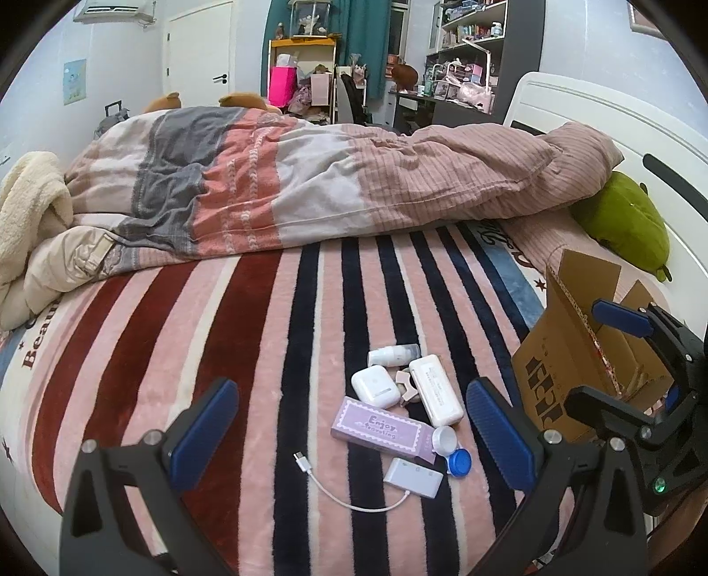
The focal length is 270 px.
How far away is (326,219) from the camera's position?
0.45m

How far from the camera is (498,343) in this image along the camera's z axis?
35.0cm

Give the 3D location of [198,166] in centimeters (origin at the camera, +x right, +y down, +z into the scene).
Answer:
(-29.9, -25.8, 41.8)

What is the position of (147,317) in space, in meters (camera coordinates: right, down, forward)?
(-0.304, 0.026, 0.317)

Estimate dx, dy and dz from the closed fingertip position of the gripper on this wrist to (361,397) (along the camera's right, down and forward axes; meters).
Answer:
(0.009, 0.068, 0.144)

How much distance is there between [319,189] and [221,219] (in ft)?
0.59

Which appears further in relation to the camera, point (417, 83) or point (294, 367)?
point (417, 83)

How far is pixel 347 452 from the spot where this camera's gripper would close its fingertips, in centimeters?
15.6

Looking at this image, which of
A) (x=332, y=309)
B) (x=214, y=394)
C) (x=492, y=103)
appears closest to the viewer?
(x=214, y=394)

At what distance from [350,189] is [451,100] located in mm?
1180

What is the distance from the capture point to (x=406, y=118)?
1.82 m

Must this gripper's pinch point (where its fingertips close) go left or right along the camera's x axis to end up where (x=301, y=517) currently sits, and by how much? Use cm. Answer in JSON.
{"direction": "left", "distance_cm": 4.6}

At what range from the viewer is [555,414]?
0.21 metres

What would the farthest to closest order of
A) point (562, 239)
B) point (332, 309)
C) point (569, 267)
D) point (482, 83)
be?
point (482, 83) > point (562, 239) > point (332, 309) > point (569, 267)

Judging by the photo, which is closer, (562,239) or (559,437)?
(559,437)

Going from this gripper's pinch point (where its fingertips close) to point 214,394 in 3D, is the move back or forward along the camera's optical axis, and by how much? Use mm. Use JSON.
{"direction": "back", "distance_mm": 39}

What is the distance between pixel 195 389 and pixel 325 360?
159 millimetres

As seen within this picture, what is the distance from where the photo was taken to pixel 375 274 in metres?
0.44

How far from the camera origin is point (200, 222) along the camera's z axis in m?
0.41

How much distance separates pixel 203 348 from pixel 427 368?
0.27 meters

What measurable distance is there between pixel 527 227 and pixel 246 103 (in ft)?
2.51

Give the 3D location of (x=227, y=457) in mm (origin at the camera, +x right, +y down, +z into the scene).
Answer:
(-123, 153, 213)

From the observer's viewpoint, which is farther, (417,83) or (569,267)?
(417,83)

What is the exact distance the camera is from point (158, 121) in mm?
392

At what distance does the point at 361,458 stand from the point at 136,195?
1.966ft

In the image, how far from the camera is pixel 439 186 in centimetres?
44.4

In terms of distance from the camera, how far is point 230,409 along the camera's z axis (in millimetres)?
99
